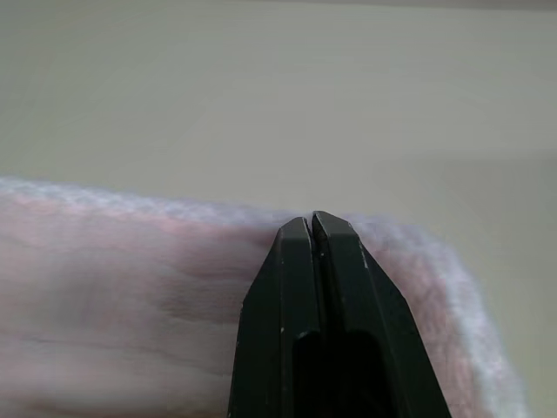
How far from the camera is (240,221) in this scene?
105mm

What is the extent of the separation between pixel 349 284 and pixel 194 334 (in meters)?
0.047

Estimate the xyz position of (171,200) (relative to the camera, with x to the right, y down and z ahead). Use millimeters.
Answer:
(-33, -3, 111)

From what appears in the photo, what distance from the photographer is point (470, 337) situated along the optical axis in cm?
7.0

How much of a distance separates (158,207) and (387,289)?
0.243ft

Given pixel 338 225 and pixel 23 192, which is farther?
pixel 23 192

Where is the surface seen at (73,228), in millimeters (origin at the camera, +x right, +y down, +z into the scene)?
(-61, 6, 105)

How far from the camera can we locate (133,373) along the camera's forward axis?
86 mm

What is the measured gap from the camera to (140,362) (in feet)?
0.287

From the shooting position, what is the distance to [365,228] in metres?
0.096

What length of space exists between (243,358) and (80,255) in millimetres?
68

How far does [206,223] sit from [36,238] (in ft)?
0.173

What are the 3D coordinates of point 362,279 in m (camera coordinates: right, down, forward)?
(0.017, 0.013, 0.065)

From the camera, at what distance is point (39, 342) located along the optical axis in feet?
0.301

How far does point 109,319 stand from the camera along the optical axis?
0.305 feet

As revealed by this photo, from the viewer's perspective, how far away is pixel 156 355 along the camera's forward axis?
0.289ft

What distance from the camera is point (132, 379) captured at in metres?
0.085

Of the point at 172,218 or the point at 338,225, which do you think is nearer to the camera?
the point at 338,225

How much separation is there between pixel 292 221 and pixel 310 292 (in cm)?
2.4

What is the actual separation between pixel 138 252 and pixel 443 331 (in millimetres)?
82
